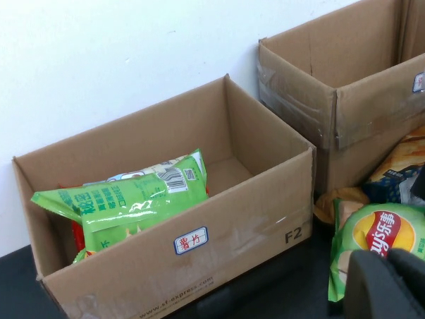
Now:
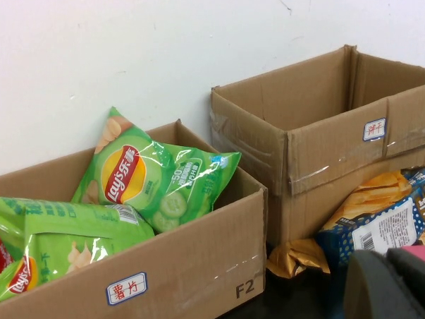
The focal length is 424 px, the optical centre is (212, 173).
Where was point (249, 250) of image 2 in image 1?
[297, 203]
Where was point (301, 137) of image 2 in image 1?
[350, 93]
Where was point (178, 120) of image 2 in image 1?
[226, 75]
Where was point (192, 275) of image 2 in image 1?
[246, 227]
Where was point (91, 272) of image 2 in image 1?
[161, 228]
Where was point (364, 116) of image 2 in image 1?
[414, 68]
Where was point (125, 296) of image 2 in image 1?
[189, 247]
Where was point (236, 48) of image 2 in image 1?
out of view
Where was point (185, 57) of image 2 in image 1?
[232, 11]
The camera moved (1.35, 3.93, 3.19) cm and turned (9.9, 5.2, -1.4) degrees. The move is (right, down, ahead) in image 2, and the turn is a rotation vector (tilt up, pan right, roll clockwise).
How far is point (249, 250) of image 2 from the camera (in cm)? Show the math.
Match in image 1: (297, 203)
Lens distortion: small
With the camera's turn undone = (297, 203) rotated by (-9.9, -5.2, 1.4) degrees = (258, 279)
Shift in y = 279 − 250 = 29 px
Pixels from centre = 279 − 173 = 106 px
Depth = (focal length × move down − pixels from centre × move ahead) / shift = (424 × 3.93 − 106 × 3.19) / 29 = (1666.32 − 338.14) / 29 = 1328.18 / 29 = 45.8 cm
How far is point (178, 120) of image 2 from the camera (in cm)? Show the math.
Match in image 1: (226, 75)
Lens distortion: small
With the camera's turn undone = (226, 75) rotated by (-9.9, -5.2, 1.4) degrees = (189, 150)
Shift in y = 150 − 120 = 30 px
Pixels from centre = 150 − 173 = -23 px
Depth = (focal length × move down − pixels from centre × move ahead) / shift = (424 × 3.93 − (-23) × 3.19) / 30 = (1666.32 − (-73.37)) / 30 = 1739.69 / 30 = 58.0 cm
